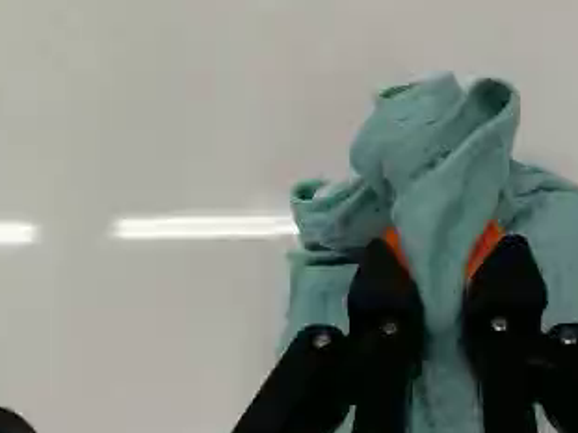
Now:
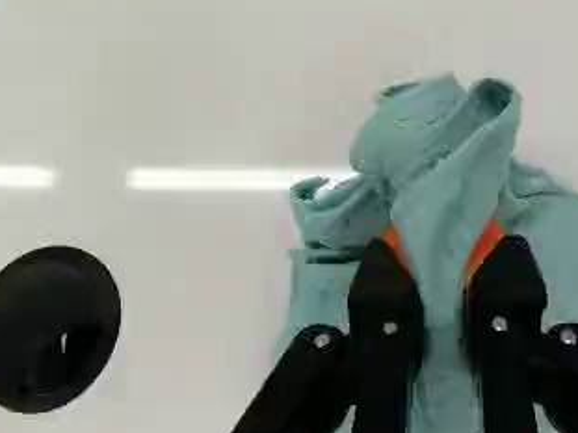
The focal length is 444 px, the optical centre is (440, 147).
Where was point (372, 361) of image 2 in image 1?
on the gripper
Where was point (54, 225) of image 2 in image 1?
out of view
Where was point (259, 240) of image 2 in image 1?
[192, 396]
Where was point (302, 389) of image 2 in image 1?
on the gripper
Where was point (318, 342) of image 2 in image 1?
on the gripper
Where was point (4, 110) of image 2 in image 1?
out of view
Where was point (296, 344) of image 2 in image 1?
on the gripper
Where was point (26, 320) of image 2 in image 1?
out of view
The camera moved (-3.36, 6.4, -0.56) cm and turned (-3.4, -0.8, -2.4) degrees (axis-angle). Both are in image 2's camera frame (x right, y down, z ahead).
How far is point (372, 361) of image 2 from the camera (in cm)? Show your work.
Same point in image 1: it moves with the camera, so can't triangulate
Estimated depth ≈ 11.6 cm
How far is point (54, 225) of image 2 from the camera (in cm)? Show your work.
Same point in image 1: out of view, so can't triangulate
Estimated depth ≈ 26.4 cm
